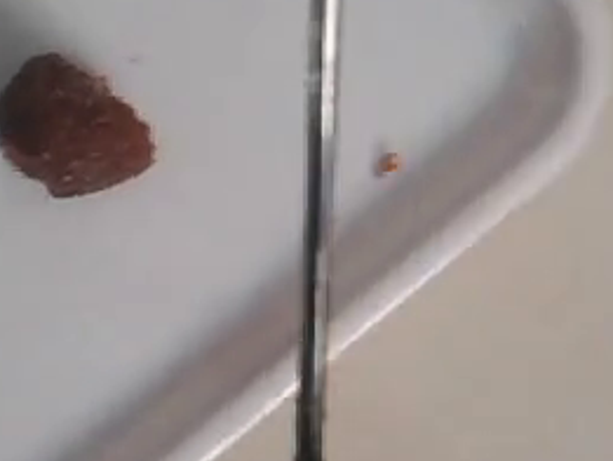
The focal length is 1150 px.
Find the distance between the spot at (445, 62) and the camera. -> 24.5 cm
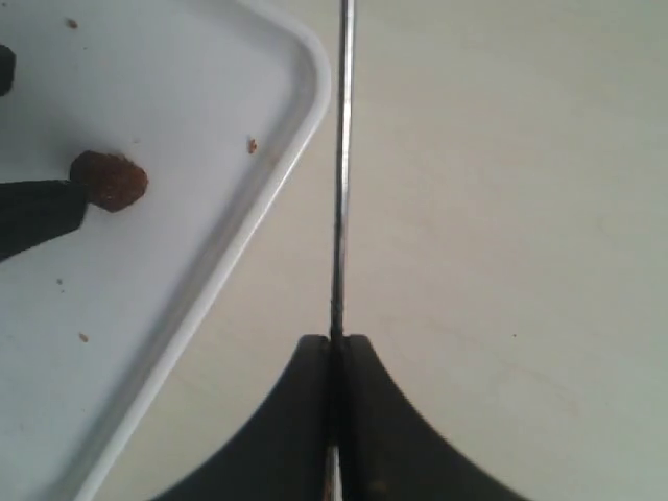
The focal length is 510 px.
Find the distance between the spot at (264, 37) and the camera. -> 23.0 cm
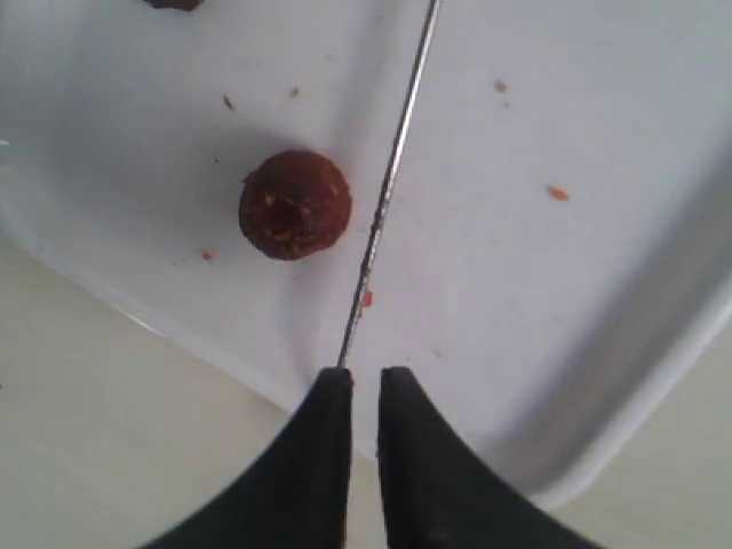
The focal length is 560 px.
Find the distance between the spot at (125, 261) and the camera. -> 17.3 cm
